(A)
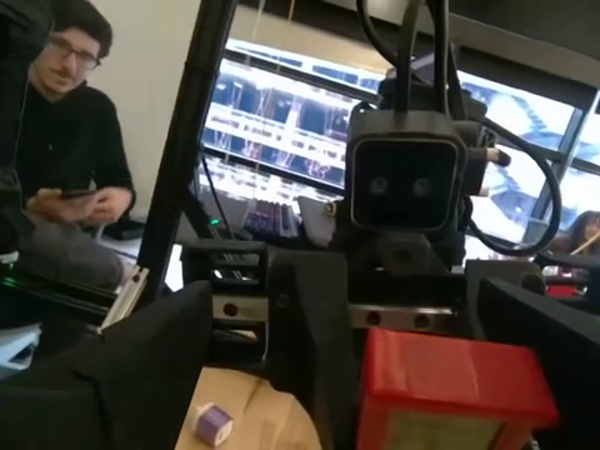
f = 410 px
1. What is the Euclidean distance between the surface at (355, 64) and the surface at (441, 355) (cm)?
327 cm
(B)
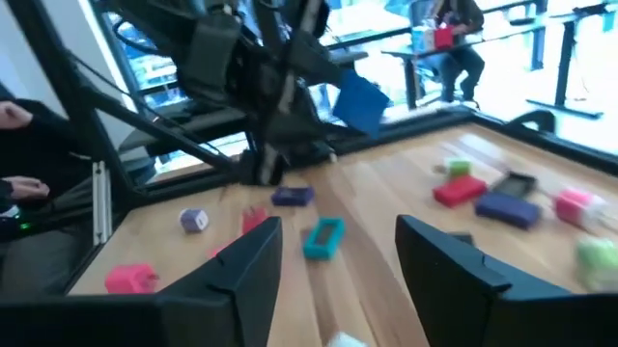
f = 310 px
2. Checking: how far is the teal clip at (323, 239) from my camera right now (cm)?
39 cm
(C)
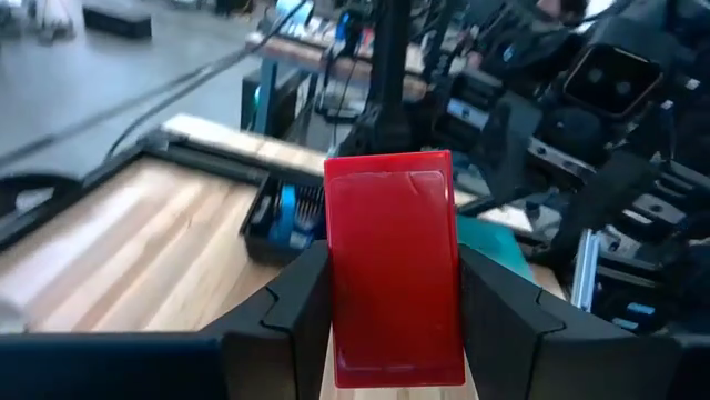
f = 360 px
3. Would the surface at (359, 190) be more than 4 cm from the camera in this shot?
yes
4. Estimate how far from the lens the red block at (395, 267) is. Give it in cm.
9 cm
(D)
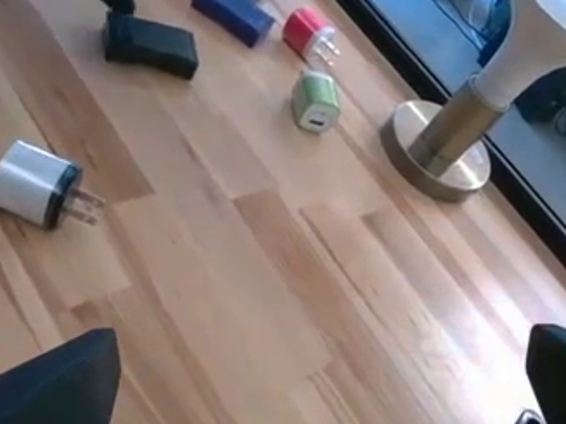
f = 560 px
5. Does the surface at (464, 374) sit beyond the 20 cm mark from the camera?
yes
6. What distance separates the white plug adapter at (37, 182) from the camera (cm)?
26 cm
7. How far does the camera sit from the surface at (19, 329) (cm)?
25 cm
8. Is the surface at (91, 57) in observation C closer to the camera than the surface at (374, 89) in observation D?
no
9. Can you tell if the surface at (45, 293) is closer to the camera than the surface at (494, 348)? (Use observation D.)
yes
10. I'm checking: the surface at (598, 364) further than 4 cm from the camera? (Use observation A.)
yes
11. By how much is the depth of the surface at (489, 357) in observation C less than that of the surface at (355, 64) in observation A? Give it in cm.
299 cm
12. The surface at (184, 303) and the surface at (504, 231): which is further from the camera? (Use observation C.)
the surface at (504, 231)
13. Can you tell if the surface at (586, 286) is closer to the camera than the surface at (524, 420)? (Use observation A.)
no
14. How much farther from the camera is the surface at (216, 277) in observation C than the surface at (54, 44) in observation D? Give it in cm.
7 cm
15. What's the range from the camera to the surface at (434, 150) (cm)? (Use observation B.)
58 cm
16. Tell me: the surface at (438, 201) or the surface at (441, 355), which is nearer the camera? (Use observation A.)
the surface at (441, 355)
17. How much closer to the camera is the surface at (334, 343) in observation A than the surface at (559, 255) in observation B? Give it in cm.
18 cm
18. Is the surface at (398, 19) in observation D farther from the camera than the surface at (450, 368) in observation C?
yes
